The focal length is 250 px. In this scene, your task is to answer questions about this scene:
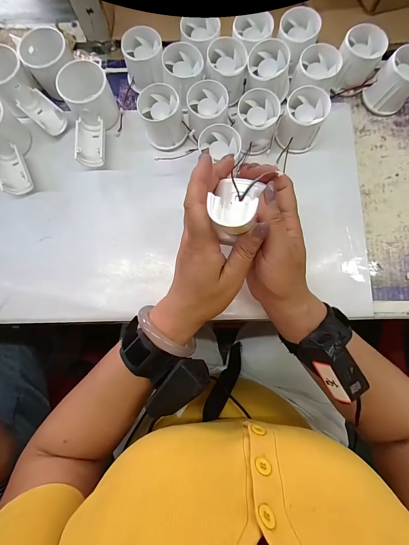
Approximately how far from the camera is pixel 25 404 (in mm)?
483

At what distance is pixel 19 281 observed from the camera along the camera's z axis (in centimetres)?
31.8

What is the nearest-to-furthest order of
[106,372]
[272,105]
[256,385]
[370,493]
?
[370,493] → [106,372] → [272,105] → [256,385]

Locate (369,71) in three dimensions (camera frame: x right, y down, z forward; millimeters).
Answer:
(210, -257, 324)

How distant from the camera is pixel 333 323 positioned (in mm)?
248

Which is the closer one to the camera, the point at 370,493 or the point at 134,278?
the point at 370,493

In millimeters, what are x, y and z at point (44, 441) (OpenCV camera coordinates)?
(-161, 170, 255)

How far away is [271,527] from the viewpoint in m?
0.17

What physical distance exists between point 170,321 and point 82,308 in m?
0.15

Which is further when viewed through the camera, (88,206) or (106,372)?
(88,206)

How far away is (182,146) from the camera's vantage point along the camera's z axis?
1.144ft

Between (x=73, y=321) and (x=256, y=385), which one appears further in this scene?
(x=256, y=385)

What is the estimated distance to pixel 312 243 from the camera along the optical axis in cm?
33.3

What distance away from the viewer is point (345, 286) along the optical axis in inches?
12.54

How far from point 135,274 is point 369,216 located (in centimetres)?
31.0

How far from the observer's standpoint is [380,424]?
10.32 inches

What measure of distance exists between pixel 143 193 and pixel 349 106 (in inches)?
12.13

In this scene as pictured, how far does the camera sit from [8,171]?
332 mm

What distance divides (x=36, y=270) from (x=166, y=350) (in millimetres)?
208

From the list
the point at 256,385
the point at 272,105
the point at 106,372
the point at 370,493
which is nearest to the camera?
the point at 370,493

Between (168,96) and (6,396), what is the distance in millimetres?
559

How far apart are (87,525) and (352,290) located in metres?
0.34

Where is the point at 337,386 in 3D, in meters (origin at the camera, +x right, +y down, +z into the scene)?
(0.115, 0.099, 0.218)
